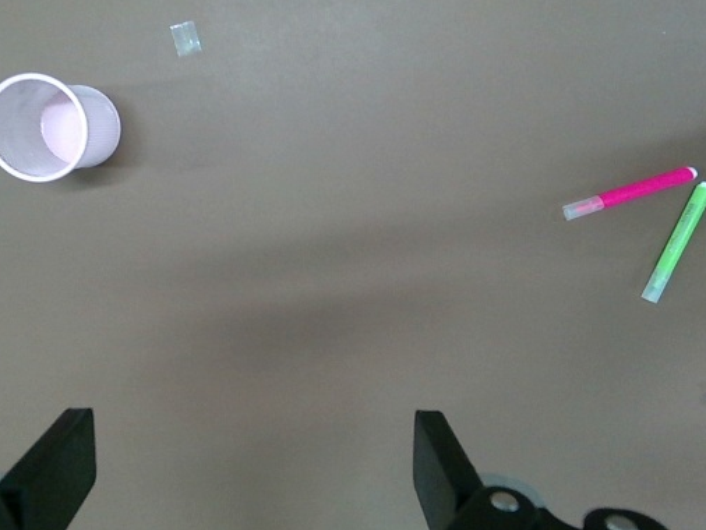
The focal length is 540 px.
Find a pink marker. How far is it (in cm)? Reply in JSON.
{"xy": [681, 176], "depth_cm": 54.0}
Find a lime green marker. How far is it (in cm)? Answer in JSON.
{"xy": [699, 198], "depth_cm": 53.8}
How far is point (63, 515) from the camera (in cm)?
13.1
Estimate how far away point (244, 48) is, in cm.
52.9
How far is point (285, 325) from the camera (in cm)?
57.8
